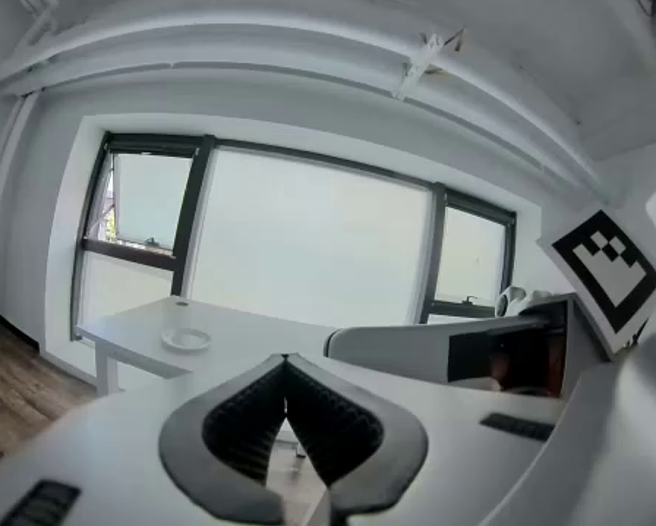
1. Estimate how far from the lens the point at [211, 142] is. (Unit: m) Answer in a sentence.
Along the camera's viewing axis, the point at [211, 142] is 1.196 m out.
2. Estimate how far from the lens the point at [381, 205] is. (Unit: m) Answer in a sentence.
Along the camera's viewing axis, the point at [381, 205] is 1.541 m out.
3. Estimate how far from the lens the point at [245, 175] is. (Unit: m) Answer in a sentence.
Along the camera's viewing axis, the point at [245, 175] is 1.331 m out.
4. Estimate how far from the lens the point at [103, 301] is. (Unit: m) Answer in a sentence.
Along the camera's viewing axis, the point at [103, 301] is 1.118 m out.
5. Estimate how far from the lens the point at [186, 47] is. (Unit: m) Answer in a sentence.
Along the camera's viewing axis, the point at [186, 47] is 0.622 m out.
